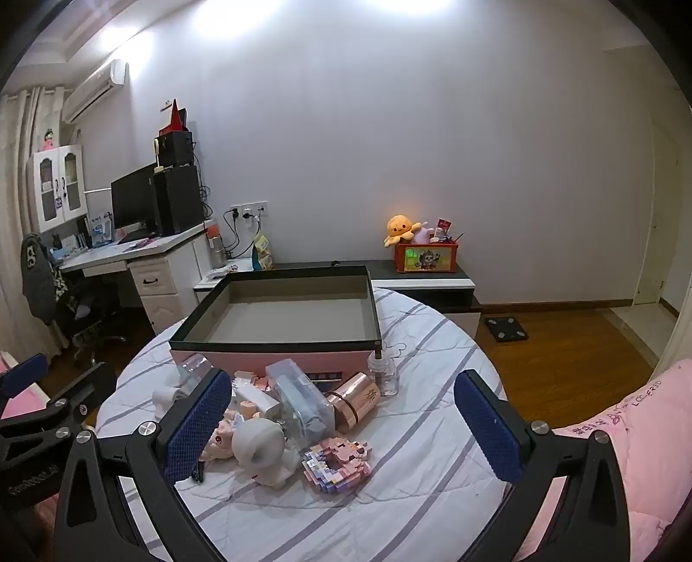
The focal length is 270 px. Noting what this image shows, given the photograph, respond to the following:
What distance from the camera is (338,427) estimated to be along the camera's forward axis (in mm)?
247

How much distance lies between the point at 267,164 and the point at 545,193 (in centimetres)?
178.2

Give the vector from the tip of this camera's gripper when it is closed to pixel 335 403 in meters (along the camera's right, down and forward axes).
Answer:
(-0.006, 0.065, 0.110)

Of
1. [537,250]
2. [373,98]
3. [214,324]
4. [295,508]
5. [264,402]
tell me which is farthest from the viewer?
[537,250]

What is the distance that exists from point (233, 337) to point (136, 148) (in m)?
1.939

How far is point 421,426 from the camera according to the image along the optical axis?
24.5 centimetres

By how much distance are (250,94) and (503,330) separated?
6.950 feet

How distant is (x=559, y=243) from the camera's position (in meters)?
1.418

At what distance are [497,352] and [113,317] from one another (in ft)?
8.512

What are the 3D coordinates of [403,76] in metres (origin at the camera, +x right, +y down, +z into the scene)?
(0.351, -1.233, 1.082)

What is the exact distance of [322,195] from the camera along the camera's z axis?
4.702 ft

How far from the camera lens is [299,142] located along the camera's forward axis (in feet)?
4.274

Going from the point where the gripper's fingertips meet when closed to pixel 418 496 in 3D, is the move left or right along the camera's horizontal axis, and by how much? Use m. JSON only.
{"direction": "right", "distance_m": 0.065}

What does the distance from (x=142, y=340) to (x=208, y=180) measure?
4.148ft

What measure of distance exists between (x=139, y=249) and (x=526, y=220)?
2.282 meters

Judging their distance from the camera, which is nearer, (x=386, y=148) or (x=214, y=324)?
(x=214, y=324)

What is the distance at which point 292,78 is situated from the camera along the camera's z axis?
3.671 ft

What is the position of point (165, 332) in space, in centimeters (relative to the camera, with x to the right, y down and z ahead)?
(-33.2, 6.8, 42.5)

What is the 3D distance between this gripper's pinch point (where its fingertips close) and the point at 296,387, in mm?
127

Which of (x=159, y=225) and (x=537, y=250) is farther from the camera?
(x=537, y=250)

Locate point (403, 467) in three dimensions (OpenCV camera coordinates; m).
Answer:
(0.057, 0.156, 0.203)

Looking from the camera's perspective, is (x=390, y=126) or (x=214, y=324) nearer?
(x=214, y=324)

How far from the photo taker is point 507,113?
3.606 ft

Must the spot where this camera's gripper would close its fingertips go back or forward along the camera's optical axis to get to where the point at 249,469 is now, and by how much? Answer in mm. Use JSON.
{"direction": "forward", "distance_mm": 45}

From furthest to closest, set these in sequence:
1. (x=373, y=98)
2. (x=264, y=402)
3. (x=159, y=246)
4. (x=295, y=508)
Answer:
1. (x=373, y=98)
2. (x=159, y=246)
3. (x=264, y=402)
4. (x=295, y=508)

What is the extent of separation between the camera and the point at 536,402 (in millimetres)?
960

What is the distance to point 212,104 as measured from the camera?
1.176 metres
